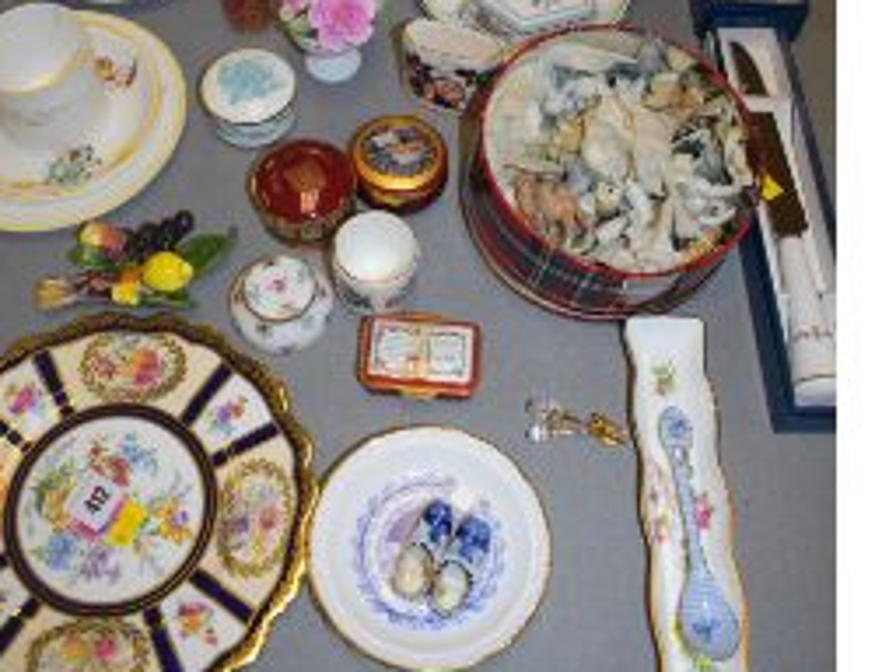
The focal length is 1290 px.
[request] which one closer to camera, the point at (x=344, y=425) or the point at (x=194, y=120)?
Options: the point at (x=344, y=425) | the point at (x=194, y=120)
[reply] the point at (x=344, y=425)
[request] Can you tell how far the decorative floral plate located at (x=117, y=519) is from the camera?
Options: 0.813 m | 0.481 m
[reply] 0.813 m
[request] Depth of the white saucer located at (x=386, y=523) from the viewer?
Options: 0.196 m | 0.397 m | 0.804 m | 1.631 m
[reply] 0.804 m
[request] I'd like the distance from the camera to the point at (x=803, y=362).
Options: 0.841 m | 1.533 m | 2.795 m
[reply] 0.841 m
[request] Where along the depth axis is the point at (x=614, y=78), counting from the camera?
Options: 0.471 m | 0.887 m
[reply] 0.887 m
